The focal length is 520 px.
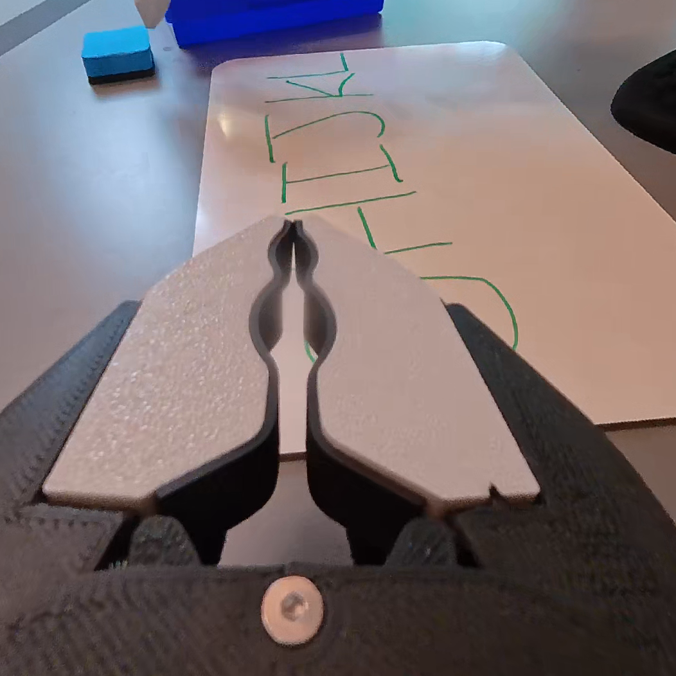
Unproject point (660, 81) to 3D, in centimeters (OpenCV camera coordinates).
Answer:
(19.4, -15.7, 30.8)

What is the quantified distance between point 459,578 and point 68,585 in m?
0.04

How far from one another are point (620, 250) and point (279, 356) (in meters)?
0.16

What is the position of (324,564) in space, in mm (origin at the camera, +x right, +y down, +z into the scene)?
(-5, 63, 162)

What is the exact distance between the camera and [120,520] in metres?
0.06

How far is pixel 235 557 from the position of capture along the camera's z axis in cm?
16.2

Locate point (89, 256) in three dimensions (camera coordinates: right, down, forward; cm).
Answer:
(-12.1, -4.0, 23.7)

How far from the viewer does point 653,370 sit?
0.20 metres

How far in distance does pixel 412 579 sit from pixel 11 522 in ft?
0.15

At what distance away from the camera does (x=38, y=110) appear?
12.74 inches

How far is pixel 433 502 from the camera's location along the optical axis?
0.226ft

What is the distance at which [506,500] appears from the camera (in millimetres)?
70

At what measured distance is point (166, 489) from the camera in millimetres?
67

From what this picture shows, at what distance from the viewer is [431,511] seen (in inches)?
2.70

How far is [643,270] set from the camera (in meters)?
0.24
